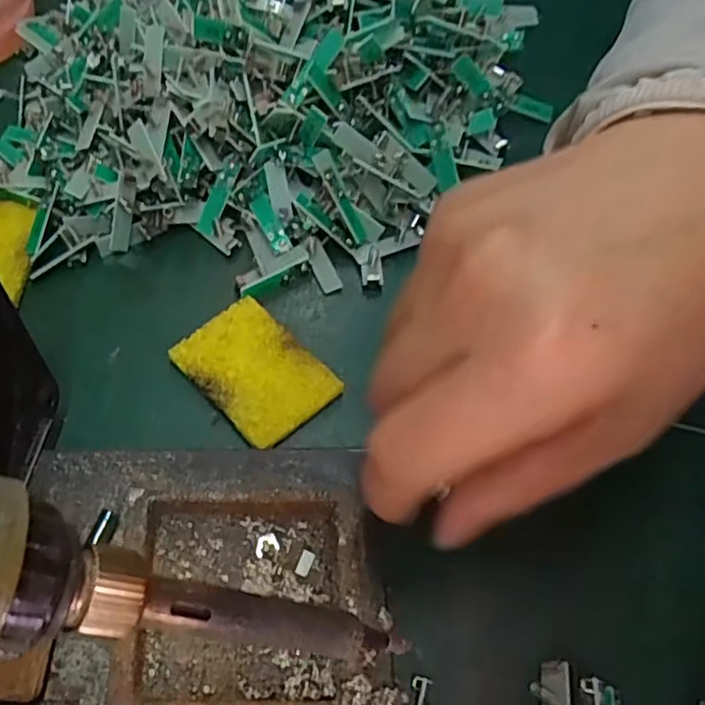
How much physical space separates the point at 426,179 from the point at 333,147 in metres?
0.042

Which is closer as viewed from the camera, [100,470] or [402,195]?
[100,470]

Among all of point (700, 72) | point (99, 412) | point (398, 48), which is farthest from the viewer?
point (398, 48)

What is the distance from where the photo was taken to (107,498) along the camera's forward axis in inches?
7.95

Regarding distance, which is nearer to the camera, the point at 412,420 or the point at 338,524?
the point at 412,420

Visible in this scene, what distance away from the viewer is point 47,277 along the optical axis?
0.262 meters

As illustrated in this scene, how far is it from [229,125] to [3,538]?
0.230 metres

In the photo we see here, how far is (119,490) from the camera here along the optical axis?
20.4 cm

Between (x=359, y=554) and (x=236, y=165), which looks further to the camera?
(x=236, y=165)

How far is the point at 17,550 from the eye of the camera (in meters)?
0.065

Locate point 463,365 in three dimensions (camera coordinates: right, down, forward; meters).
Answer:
(0.024, 0.004, 0.154)

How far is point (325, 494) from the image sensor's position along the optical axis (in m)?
0.211

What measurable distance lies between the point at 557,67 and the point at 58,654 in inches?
14.74

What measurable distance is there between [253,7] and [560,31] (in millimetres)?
178

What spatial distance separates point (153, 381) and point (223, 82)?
12.5 cm

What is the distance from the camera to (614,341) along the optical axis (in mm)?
148

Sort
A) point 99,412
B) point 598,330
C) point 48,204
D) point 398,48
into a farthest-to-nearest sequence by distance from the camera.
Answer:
point 398,48 > point 48,204 > point 99,412 > point 598,330

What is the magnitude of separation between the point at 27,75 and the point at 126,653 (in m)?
0.284

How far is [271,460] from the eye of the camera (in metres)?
0.216

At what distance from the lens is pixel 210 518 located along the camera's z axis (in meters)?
0.210

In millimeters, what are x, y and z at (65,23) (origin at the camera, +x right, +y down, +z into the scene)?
(-146, -165, 329)

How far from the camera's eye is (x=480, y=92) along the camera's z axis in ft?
1.055

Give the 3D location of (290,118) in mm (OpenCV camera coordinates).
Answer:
(-27, -94, 277)
